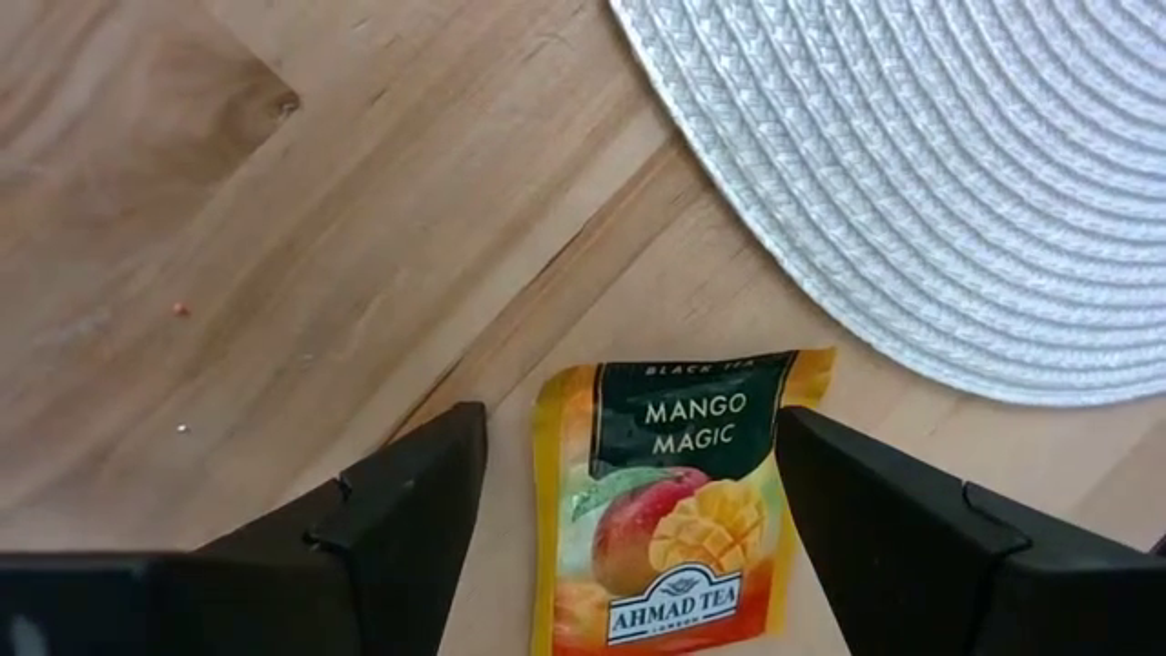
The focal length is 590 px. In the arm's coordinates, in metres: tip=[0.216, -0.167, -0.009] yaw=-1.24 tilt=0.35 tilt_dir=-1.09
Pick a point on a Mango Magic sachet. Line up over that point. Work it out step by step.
Mango Magic sachet: at (665, 525)
Spot straight below the gripper: (641, 435)
Error right in the picture ≈ 0.001 m
Error up in the picture ≈ -0.014 m
Picture right, in the arm's axes = (cos(yaw), sin(yaw)) = (cos(-1.24), sin(-1.24)) = (0.325, -0.946)
Picture up, in the arm's axes = (-sin(yaw), cos(yaw)) = (0.946, 0.325)
Move = error right · picture right + error up · picture up = 0.001 · (0.325, -0.946) + (-0.014) · (0.946, 0.325) = (-0.013, -0.005) m
Goal = tip + move = (0.216, -0.167) + (-0.013, -0.005) = (0.203, -0.172) m
Length of the move = √((-0.013)² + (-0.005)²) = 0.014 m
Lined up before the move (within 0.02 m)? 0.014 < 0.02, so yes
